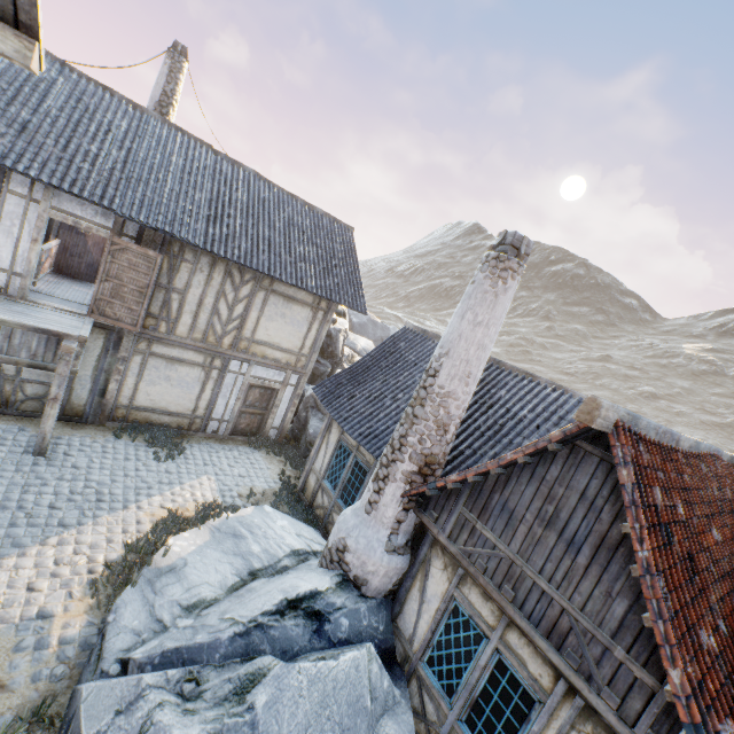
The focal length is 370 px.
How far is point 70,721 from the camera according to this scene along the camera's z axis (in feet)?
13.9

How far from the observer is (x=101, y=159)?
29.9 ft

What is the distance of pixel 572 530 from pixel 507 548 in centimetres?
95

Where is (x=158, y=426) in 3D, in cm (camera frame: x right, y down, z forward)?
(-647, 184, 1141)

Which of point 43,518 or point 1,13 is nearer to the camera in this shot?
point 1,13

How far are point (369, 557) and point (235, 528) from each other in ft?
11.7

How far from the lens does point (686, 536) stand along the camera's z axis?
4.74 metres

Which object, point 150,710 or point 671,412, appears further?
point 671,412

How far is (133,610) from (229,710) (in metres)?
2.64

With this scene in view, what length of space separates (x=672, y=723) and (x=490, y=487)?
110 inches

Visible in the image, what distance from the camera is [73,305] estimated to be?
10.4m

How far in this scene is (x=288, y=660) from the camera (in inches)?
203

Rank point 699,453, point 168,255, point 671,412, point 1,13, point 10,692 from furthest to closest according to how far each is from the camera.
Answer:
point 671,412 → point 168,255 → point 699,453 → point 10,692 → point 1,13

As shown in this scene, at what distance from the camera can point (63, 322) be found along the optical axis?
8531 millimetres

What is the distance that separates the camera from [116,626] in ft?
17.6

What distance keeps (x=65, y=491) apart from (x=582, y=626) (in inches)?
380

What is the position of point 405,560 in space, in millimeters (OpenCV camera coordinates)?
(684, 3439, 6531)

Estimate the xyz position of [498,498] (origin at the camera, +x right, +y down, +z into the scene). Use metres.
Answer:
(1.93, 1.93, 5.40)

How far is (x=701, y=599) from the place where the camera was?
4.38m

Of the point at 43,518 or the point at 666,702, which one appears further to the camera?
the point at 43,518

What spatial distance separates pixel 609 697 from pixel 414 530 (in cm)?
334

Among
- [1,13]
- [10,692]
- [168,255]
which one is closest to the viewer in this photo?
[1,13]

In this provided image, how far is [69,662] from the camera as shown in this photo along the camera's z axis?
508 cm
